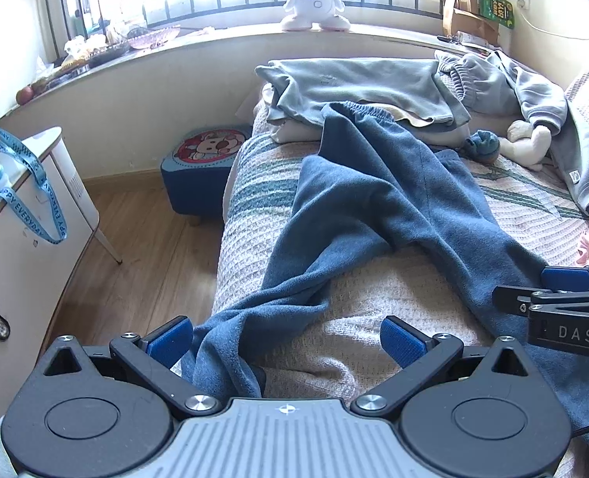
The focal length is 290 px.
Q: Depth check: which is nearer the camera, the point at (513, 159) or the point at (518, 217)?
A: the point at (518, 217)
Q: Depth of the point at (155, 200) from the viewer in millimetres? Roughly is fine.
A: approximately 963 mm
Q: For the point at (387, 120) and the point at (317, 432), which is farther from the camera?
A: the point at (387, 120)
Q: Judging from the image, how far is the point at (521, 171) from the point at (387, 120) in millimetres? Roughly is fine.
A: approximately 269 mm
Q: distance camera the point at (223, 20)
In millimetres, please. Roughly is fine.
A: approximately 958 mm
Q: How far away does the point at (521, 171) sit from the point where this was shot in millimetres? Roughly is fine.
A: approximately 365 mm
